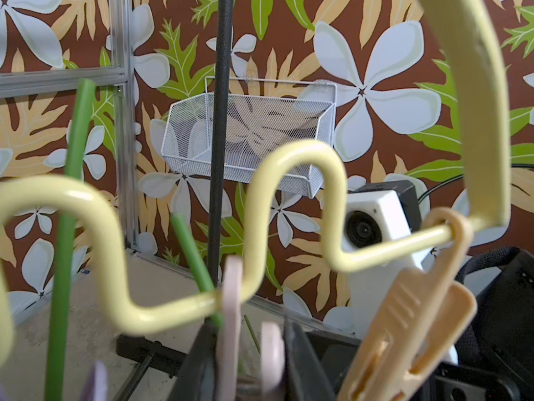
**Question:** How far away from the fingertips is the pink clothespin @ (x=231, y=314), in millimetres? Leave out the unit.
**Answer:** 22

